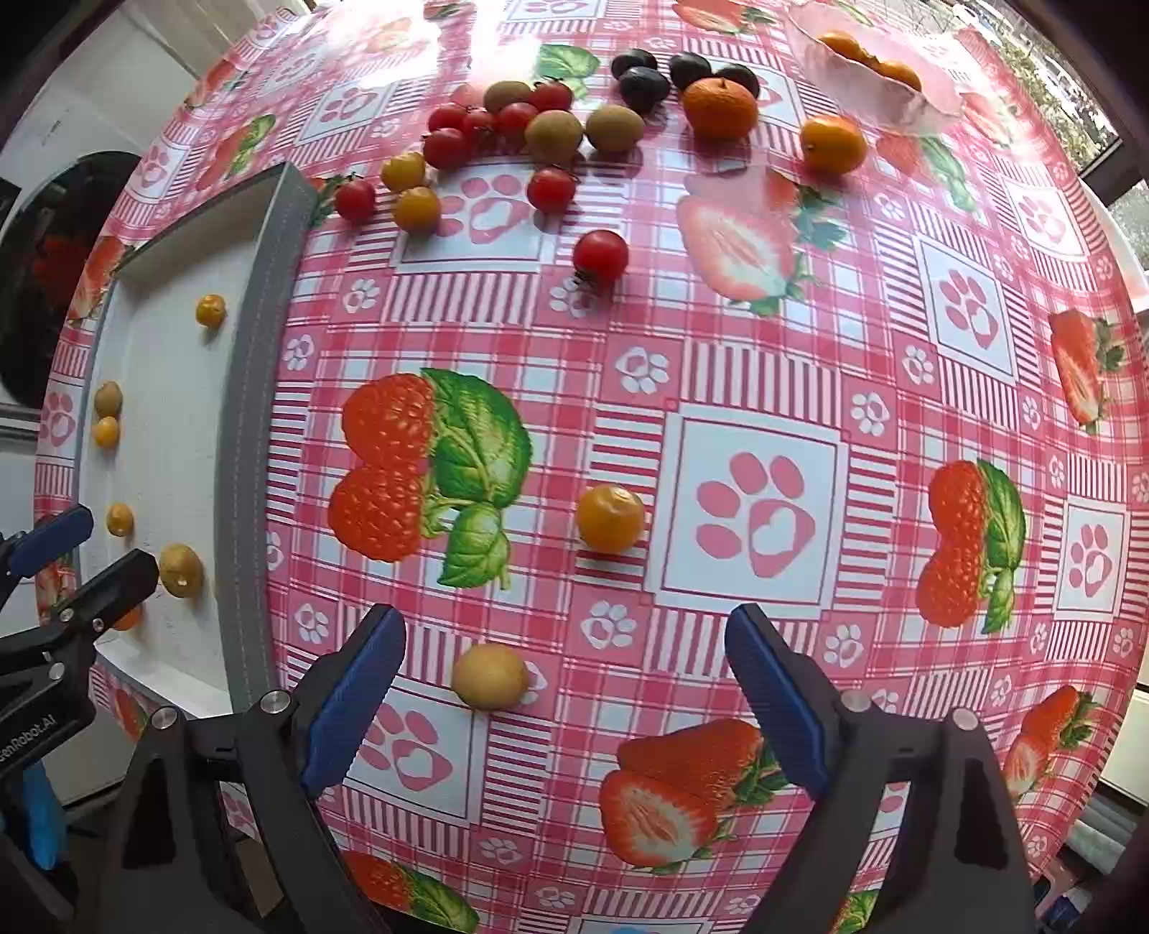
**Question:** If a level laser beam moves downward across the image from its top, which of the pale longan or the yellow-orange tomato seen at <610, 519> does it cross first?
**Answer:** The yellow-orange tomato.

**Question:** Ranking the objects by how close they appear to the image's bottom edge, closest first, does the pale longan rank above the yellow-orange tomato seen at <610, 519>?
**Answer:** Yes.

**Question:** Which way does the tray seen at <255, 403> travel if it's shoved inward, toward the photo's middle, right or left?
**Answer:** Right.

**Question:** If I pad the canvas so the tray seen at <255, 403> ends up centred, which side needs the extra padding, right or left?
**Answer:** Left.

